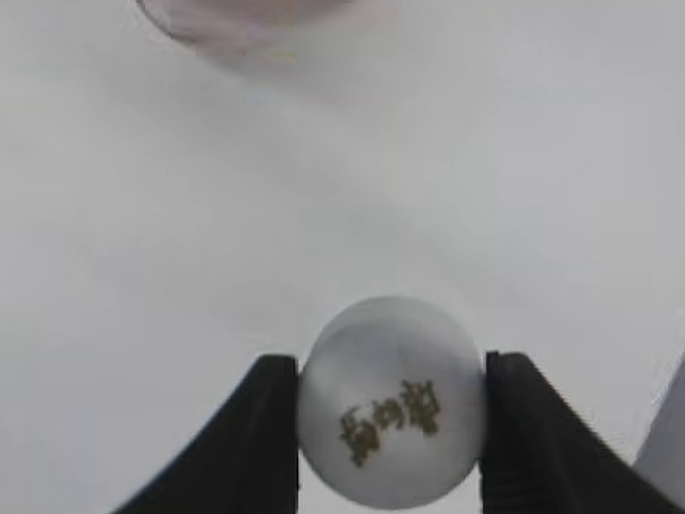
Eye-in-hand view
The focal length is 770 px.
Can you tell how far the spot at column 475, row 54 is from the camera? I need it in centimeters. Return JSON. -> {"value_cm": 36.5}
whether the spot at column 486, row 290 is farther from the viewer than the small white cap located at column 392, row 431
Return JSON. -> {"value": true}
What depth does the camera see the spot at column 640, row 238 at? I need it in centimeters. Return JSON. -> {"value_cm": 42.1}
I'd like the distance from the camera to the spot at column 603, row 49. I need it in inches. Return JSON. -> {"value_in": 15.4}
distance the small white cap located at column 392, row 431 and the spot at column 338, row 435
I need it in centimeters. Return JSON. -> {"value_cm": 0.7}
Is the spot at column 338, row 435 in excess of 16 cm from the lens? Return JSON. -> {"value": false}
